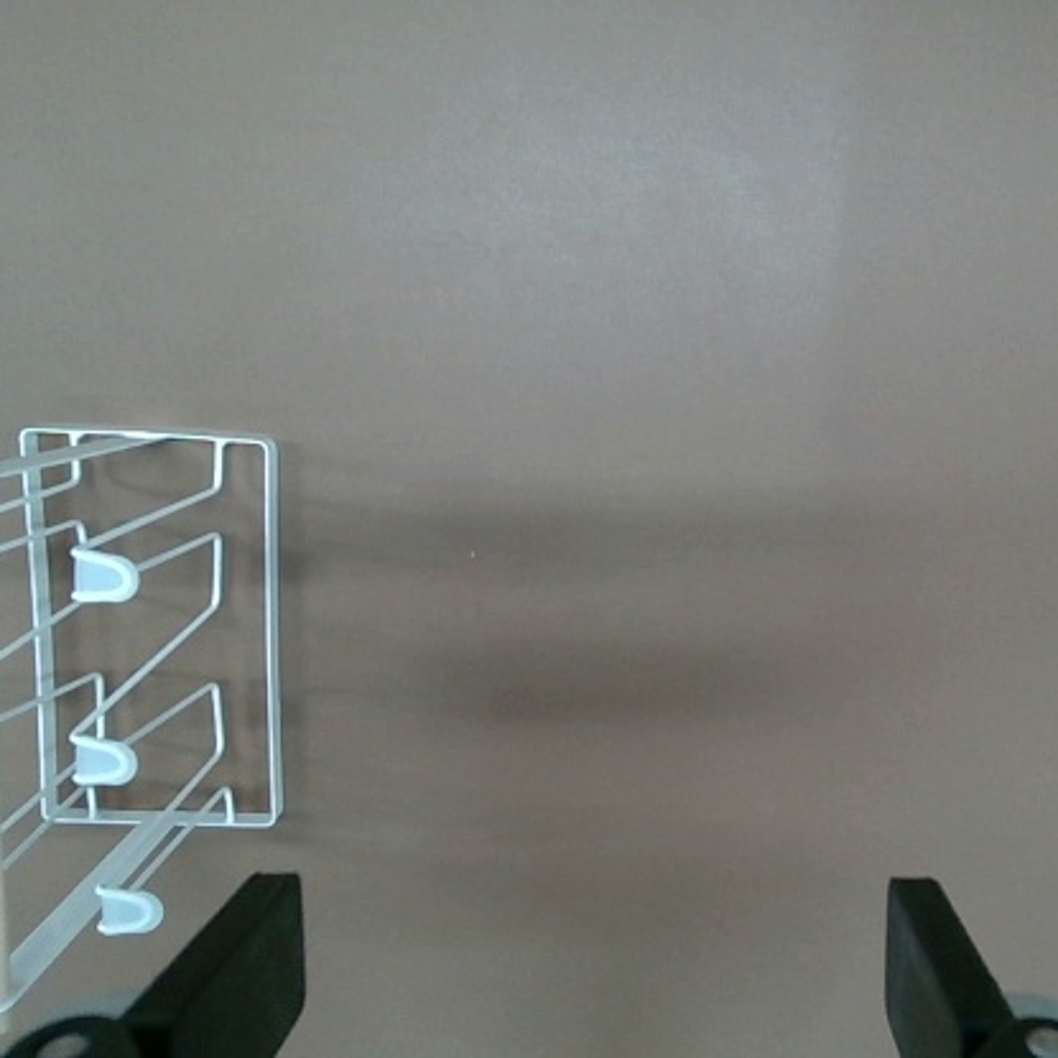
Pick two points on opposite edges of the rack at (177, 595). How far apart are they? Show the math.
Real size ≈ 26.4 cm
Opposite edges: (55, 429), (64, 946)
Size in the image = √((64 - 55)² + (946 - 429)²) = 517 px
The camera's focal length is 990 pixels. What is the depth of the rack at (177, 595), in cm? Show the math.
Distance from the camera = focal length × real size / size in the image = 990 × 26.4 / 517 = 50.6 cm
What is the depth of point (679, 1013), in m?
0.617
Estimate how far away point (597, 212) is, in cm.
52.0
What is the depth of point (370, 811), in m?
0.582
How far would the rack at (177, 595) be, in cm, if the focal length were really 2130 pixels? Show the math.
Distance from the camera = focal length × real size / size in the image = 2130 × 26.4 / 517 = 108.8 cm
